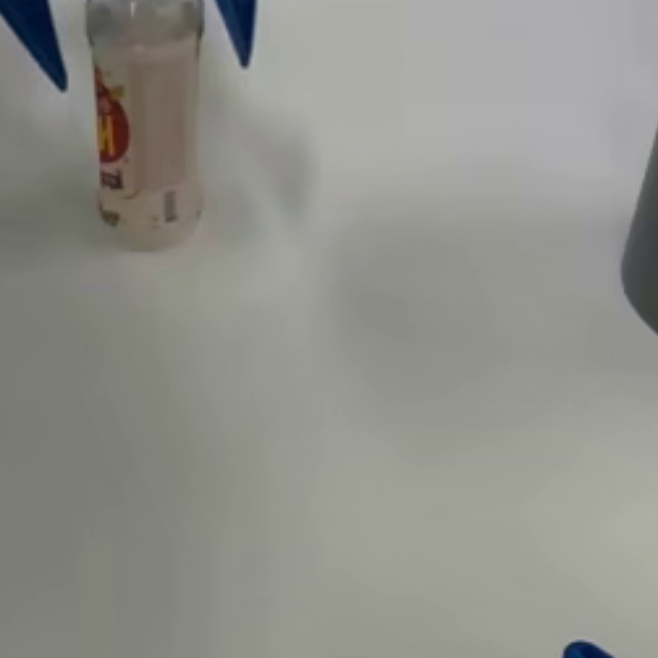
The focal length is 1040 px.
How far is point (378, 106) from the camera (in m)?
0.725
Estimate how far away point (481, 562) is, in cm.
46.8
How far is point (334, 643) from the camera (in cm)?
43.3
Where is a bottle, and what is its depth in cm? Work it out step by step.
Pixel: (142, 24)
Endpoints: (95, 66), (197, 66)
Size in the image = 197 - 95 = 102 px
Physical size ≈ 5.2 cm
Distance = focal length × physical size / size in the image = 1040 × 5.2 / 102 = 53.0 cm
